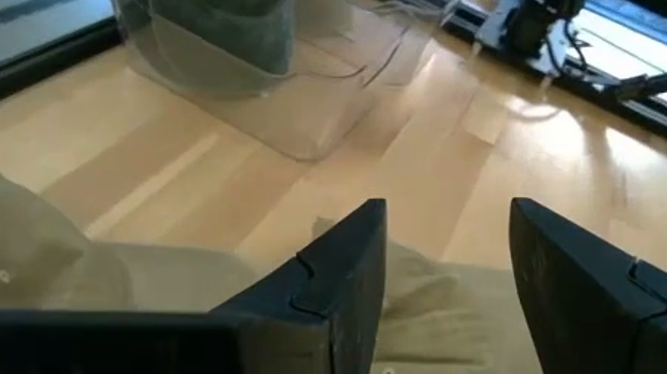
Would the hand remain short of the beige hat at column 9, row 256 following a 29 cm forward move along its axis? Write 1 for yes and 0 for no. 0
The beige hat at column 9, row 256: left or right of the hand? Left
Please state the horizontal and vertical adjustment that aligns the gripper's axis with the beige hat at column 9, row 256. Left 22.3 cm, down 9.4 cm
